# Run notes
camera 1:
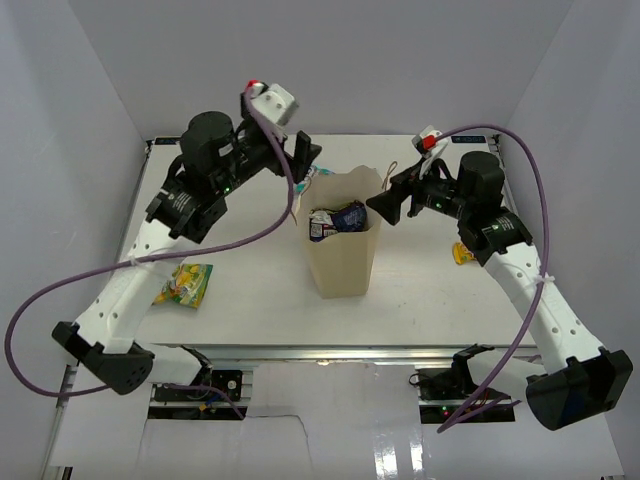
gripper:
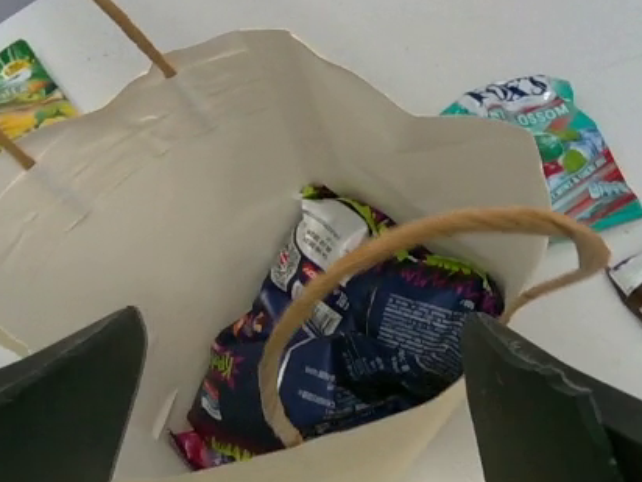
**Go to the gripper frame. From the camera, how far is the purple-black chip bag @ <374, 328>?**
around 34.7 centimetres

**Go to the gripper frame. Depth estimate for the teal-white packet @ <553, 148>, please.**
around 48.8 centimetres

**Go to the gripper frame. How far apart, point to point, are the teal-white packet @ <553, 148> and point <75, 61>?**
around 50.2 centimetres

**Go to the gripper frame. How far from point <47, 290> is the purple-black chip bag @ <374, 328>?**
around 17.3 centimetres

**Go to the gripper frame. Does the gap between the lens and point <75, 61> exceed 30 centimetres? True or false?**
true

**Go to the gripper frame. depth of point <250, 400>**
around 36.4 centimetres

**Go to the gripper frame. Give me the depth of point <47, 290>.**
around 29.2 centimetres

